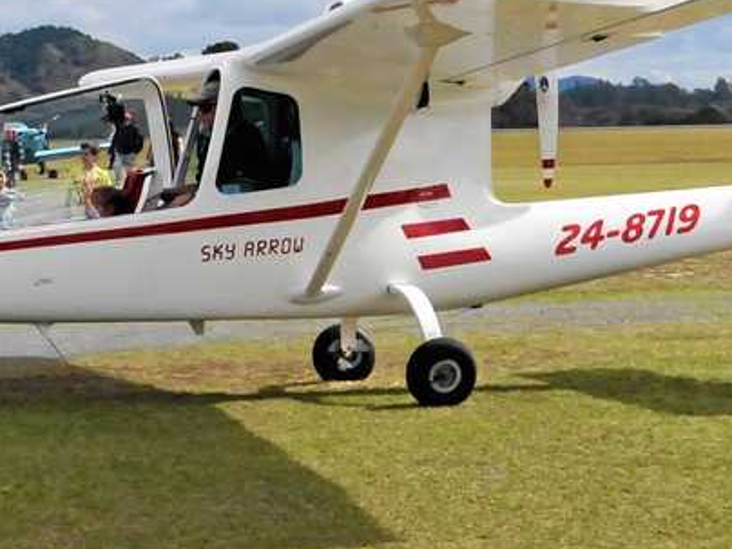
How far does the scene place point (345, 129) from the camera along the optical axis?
10.1m

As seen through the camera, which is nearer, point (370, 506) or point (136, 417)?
point (370, 506)

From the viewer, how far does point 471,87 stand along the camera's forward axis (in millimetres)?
10354

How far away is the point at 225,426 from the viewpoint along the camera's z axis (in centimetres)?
939

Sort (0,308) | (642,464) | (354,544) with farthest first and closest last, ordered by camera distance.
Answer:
(0,308) > (642,464) > (354,544)

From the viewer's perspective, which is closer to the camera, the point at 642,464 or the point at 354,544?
the point at 354,544

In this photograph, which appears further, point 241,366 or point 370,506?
point 241,366

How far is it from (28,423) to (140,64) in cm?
240

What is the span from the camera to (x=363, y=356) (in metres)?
11.1

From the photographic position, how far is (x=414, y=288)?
10.3m

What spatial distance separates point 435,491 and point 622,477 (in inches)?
36.1

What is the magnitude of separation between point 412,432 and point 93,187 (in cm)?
243

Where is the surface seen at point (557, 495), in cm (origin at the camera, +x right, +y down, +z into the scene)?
(85, 98, 751)

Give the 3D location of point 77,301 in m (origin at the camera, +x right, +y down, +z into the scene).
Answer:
(-1.73, 0.16, 9.74)

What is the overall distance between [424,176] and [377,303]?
0.85m

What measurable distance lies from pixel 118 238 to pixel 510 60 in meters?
2.58

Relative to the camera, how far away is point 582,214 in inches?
422

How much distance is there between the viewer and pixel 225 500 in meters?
7.47

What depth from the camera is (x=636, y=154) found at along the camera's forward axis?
77.5 m

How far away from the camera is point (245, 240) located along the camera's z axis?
994 centimetres

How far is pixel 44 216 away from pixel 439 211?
8.14 feet

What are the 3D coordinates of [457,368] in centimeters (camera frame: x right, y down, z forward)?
(54, 56, 996)

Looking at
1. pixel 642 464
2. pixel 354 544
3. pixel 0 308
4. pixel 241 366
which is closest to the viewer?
pixel 354 544
